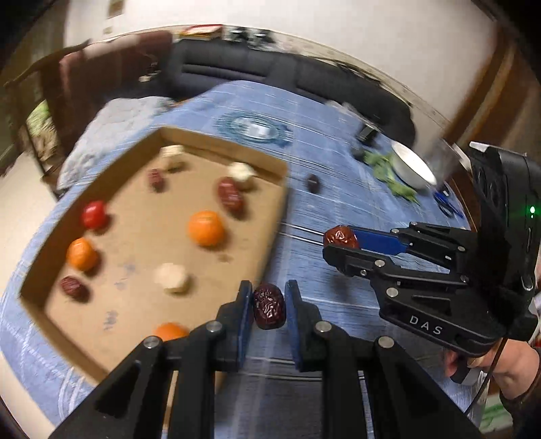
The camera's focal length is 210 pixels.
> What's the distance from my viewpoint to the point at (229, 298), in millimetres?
180 millimetres
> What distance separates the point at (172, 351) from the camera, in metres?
0.067 metres
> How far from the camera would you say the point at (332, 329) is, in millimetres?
75 millimetres
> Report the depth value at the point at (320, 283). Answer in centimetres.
21.5 centimetres
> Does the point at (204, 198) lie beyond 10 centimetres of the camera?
yes
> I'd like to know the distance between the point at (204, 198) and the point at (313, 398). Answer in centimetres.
24.3 centimetres
